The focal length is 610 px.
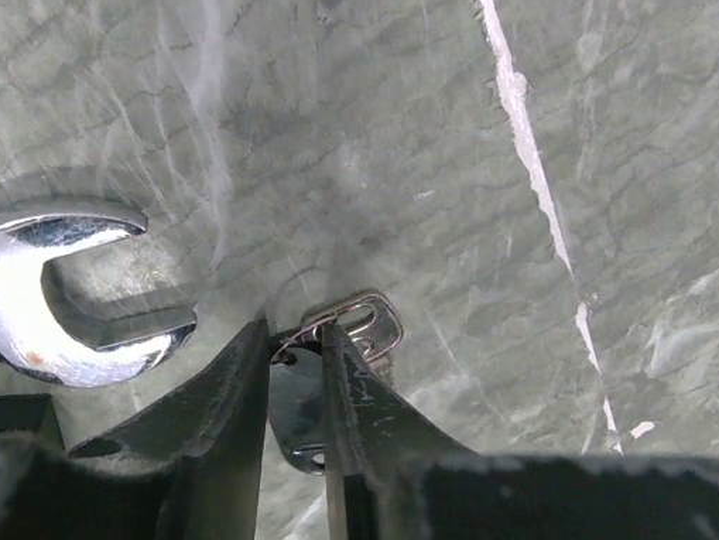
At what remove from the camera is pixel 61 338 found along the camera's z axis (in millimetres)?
131

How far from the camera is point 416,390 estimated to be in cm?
17.2

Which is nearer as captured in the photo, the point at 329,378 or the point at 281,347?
the point at 329,378

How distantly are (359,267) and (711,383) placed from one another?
12.1cm

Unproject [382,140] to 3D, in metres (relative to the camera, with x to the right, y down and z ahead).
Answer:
(0.004, -0.027, 0.127)

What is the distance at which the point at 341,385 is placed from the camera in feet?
0.326

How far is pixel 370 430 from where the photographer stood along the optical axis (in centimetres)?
8.2

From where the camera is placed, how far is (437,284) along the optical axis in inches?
5.95

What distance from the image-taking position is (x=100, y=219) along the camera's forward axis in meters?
0.117

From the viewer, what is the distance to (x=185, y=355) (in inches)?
5.93

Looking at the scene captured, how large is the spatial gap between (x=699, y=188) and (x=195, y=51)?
11.8 centimetres

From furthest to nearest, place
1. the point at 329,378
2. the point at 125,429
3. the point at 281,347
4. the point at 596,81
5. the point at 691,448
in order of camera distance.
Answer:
the point at 691,448, the point at 281,347, the point at 596,81, the point at 329,378, the point at 125,429

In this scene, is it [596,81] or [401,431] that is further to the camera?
[596,81]

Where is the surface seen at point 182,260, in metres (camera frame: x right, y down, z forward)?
(-0.040, -0.002, 0.135)

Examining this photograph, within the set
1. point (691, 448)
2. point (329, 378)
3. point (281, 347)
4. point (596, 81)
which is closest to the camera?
point (329, 378)

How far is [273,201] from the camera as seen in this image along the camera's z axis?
5.13 inches

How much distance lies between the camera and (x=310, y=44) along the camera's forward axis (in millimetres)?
113

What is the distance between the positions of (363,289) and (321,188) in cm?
2.9

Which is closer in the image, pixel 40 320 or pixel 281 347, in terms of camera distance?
pixel 40 320

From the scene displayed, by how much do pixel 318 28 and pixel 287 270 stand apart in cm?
5.4

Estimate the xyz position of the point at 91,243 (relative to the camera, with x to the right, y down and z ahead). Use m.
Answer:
(-0.054, -0.005, 0.120)
